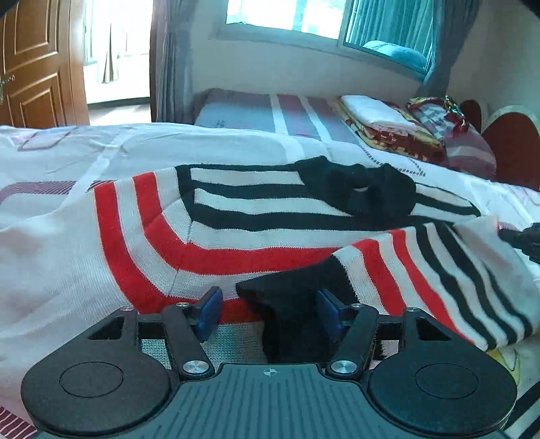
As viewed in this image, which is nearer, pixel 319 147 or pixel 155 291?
pixel 155 291

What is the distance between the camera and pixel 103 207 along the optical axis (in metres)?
0.179

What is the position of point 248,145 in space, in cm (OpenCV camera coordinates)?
(-2.6, -10.5, 28.5)

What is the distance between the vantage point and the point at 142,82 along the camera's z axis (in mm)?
2351

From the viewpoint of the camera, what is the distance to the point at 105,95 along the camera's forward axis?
2298 millimetres

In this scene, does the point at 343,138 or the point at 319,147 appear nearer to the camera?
the point at 319,147

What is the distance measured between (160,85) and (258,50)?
645 millimetres

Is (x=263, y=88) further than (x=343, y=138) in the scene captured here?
Yes

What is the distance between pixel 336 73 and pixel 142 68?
233.0cm

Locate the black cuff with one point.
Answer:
(290, 304)

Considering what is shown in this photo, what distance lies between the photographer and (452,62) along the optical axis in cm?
117.4

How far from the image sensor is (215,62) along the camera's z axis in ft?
4.240

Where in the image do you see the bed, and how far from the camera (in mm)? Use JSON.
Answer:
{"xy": [236, 142], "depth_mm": 285}

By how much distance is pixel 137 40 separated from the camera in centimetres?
200.7

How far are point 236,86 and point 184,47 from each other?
0.445 meters

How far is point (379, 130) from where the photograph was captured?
1.014 metres

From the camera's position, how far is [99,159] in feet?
0.749

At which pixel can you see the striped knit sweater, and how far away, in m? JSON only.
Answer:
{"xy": [256, 216], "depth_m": 0.203}

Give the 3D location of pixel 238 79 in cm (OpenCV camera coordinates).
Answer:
(-21.1, -98.6, 139.4)

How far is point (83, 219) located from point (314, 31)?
1805mm
